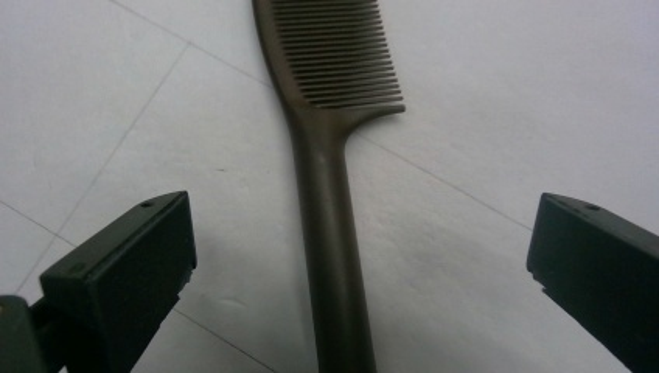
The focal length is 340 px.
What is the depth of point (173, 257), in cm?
7.9
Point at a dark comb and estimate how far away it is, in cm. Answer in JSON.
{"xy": [320, 34], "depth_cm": 13.6}
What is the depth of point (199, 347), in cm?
12.4
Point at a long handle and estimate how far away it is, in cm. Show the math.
Pixel: (344, 345)
Edge pixels: (307, 255), (356, 248)
Size in pixels = √((356 − 307)² + (255 − 248)²) = 49 px
Actual size ≈ 1.8 cm
Distance from the camera = focal length × actual size ÷ size in pixels = 340 × 1.8 ÷ 49 = 12.5 cm
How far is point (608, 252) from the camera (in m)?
0.068
